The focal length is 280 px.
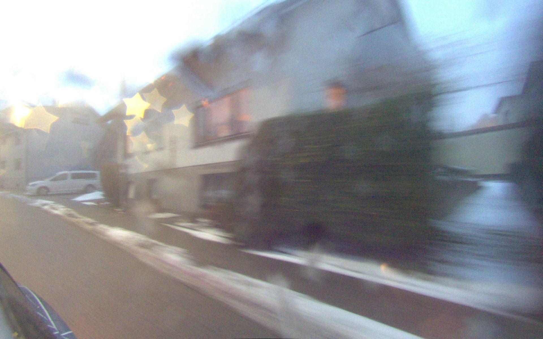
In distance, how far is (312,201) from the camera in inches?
175

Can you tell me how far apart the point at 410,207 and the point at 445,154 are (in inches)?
28.3

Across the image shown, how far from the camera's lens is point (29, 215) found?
10992 millimetres

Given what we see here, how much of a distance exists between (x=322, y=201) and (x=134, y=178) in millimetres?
11566

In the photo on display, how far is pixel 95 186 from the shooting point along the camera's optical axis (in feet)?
75.5

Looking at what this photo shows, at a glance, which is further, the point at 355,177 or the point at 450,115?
the point at 355,177

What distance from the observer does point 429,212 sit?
3.30 metres

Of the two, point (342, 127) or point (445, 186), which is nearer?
point (445, 186)

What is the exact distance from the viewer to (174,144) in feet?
34.5

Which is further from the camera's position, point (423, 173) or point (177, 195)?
point (177, 195)

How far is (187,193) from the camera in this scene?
9.75m

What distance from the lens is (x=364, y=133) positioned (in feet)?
12.8

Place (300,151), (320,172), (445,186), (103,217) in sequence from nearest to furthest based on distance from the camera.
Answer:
1. (445,186)
2. (320,172)
3. (300,151)
4. (103,217)

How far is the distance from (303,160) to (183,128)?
6.70 metres

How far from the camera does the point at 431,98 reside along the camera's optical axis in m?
3.35

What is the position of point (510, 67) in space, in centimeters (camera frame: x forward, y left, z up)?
(326, -281, 113)

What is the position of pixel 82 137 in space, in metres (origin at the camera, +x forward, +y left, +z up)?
(34.31, 22.49, 3.72)

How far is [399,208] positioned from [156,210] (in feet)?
28.8

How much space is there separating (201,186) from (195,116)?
7.92 feet

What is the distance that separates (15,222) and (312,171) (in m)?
10.2

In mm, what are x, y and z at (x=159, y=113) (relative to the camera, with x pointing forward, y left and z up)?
(11521, 4386, 2173)

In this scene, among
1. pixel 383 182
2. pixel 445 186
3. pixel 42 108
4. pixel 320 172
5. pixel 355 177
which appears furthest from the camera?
pixel 42 108

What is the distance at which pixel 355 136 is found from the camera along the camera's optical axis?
399 centimetres
